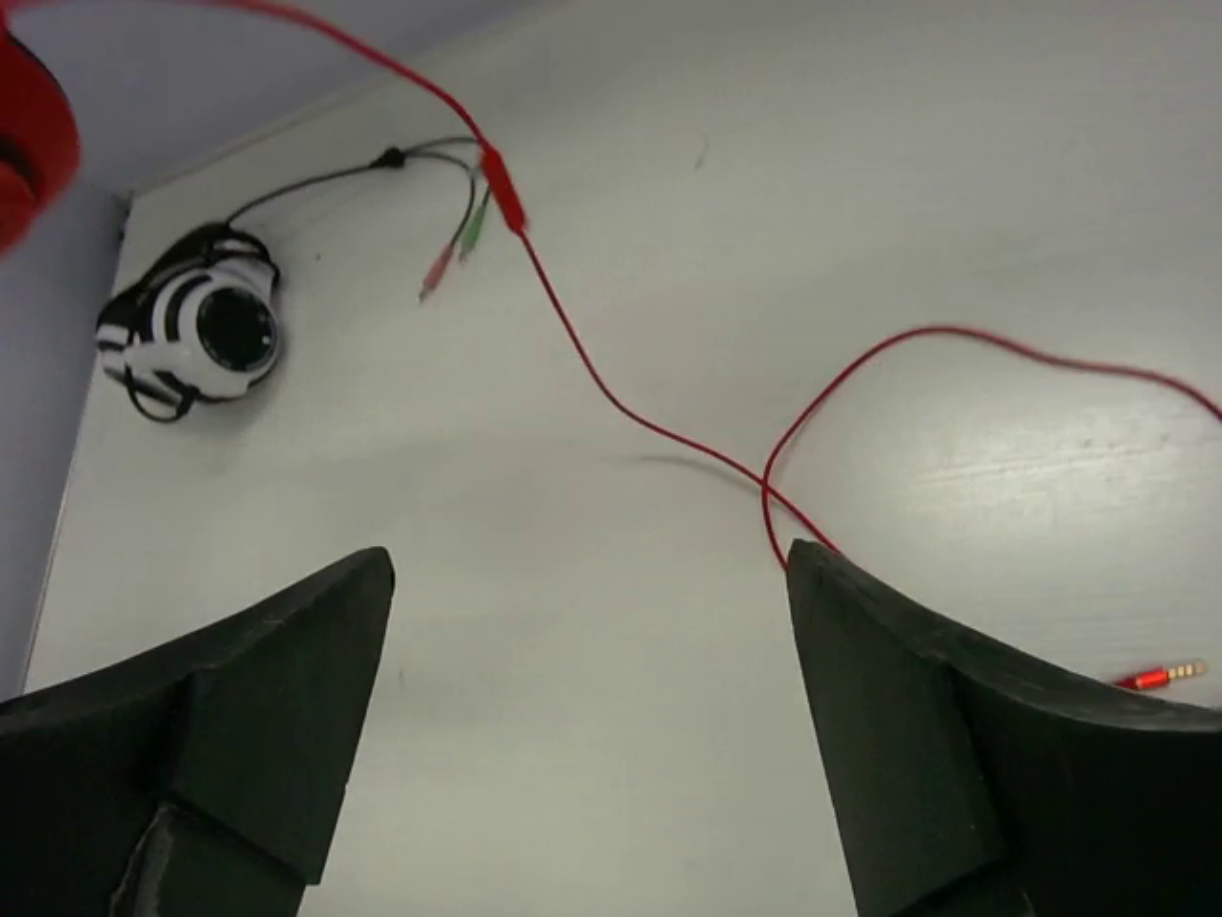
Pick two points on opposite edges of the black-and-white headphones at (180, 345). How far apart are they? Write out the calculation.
True size ≈ 15.1 cm
Opposite edges: (129, 391), (273, 263)
Size in the image = sqrt((273 - 129)^2 + (391 - 263)^2) = 193 px
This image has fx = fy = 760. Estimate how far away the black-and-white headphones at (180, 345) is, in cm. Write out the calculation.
Depth = focal length * true size / size in the image = 760 * 15.1 / 193 = 59.5 cm
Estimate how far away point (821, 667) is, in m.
0.129
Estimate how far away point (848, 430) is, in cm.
39.4
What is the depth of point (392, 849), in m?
0.446
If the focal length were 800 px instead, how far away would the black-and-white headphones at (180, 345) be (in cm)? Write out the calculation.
Depth = focal length * true size / size in the image = 800 * 15.1 / 193 = 62.6 cm
